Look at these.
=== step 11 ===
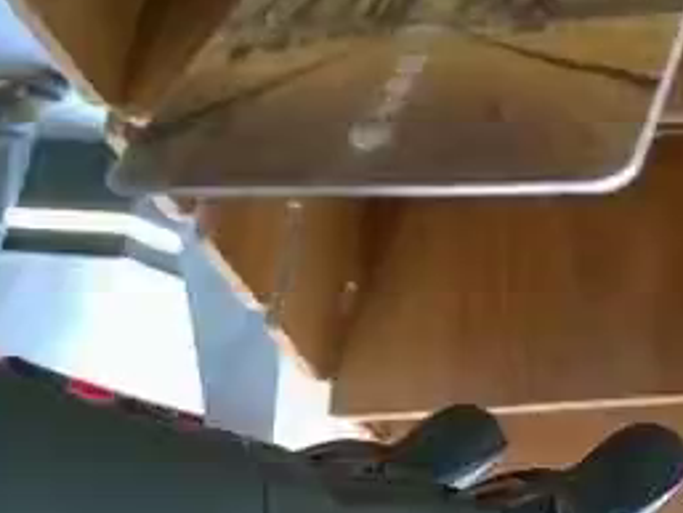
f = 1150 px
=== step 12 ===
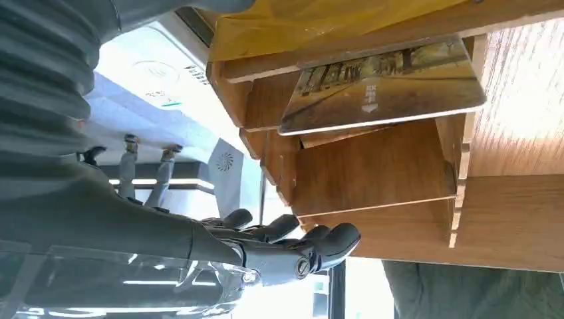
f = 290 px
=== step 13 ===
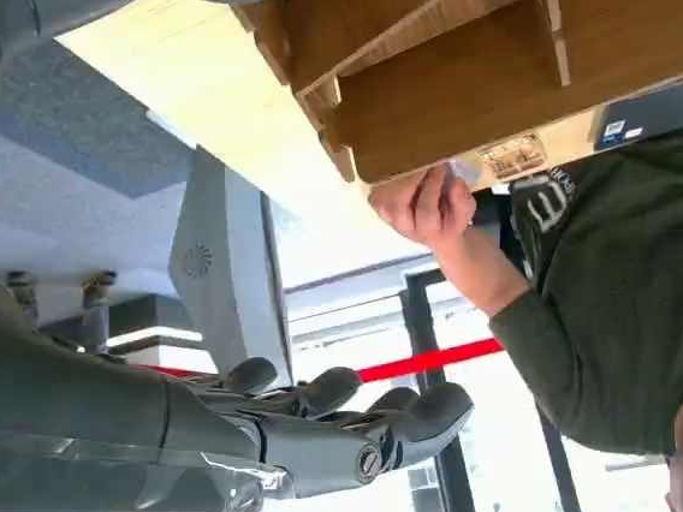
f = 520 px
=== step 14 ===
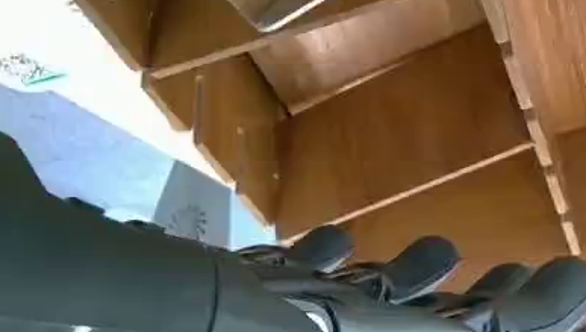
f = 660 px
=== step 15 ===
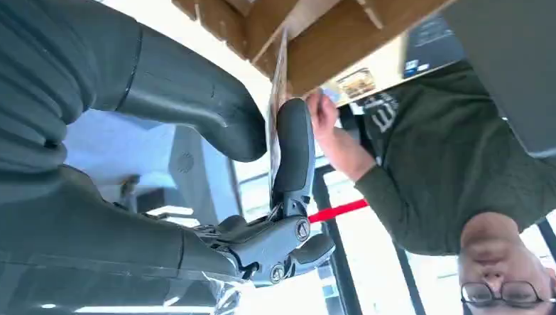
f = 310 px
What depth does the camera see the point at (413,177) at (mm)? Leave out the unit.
771
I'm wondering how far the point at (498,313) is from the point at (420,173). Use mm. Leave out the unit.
328
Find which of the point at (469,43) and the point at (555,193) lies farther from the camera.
point at (555,193)
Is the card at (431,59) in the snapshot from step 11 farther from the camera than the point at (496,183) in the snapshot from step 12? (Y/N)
N.
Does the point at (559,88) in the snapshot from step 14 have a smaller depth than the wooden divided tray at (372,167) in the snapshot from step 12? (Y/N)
N.
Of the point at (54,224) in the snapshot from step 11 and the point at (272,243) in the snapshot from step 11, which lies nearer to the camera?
point at (272,243) in the snapshot from step 11
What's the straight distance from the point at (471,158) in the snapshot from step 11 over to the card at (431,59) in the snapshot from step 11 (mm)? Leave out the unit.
17
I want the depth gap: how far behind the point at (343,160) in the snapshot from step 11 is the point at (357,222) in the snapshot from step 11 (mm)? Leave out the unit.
129
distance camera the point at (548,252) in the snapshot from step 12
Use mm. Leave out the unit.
173
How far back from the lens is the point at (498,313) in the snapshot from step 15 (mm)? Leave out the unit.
576
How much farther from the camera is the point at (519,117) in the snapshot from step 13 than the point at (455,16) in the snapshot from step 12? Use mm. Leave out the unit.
135
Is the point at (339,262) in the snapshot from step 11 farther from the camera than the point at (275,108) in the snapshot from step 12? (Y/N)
Y.
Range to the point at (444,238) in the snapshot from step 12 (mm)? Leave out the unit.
197
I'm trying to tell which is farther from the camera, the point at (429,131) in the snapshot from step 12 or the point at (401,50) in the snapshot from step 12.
point at (429,131) in the snapshot from step 12
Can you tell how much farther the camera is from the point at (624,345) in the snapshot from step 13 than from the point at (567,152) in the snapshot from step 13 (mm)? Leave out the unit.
168
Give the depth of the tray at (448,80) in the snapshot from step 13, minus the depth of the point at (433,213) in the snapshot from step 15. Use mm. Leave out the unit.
-494
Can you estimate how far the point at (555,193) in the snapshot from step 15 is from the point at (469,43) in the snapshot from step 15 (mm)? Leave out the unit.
626
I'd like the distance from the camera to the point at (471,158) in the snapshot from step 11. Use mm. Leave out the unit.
99
